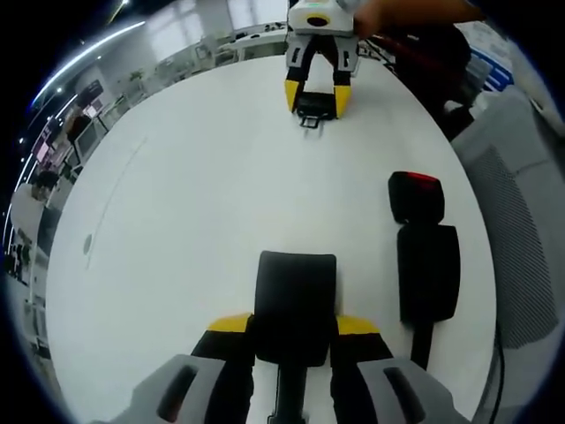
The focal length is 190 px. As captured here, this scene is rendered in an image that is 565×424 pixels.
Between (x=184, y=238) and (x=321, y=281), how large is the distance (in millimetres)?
134

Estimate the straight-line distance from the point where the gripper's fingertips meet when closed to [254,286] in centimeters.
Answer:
4.1

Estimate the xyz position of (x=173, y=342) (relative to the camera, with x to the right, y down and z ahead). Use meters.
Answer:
(-0.104, 0.105, 0.119)

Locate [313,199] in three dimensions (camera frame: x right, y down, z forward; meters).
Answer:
(0.022, -0.023, 0.166)

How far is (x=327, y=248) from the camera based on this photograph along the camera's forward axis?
5.73 inches

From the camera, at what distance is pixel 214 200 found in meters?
0.176

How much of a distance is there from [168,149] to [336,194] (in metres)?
0.256

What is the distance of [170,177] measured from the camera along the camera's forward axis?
0.201 meters

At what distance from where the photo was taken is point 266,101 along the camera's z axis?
0.253 metres

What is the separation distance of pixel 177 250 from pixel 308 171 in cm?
15.0

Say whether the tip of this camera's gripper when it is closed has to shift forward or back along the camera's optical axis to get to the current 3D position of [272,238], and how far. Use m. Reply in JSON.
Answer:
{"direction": "forward", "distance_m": 0.038}

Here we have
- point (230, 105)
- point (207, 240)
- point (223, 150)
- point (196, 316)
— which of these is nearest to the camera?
point (196, 316)

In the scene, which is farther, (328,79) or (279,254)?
(328,79)

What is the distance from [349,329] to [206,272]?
121mm

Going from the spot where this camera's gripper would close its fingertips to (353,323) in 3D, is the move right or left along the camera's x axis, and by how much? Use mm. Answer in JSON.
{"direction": "right", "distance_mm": 31}

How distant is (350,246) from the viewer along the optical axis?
0.474ft

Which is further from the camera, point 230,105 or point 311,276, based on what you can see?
point 230,105

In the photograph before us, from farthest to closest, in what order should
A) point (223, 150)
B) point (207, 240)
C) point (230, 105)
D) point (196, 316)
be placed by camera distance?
point (230, 105)
point (223, 150)
point (207, 240)
point (196, 316)

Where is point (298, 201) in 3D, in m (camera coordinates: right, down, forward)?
(0.008, -0.021, 0.166)

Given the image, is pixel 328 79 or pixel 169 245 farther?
pixel 328 79

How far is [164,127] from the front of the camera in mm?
269

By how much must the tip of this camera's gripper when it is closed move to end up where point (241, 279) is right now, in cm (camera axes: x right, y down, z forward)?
(-4.2, -1.5, 2.6)

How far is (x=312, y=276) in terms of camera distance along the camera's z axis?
0.346ft

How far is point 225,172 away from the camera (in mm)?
190

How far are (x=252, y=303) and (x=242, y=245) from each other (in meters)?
0.049

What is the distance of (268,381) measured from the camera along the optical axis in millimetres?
106

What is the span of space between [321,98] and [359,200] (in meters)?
0.153
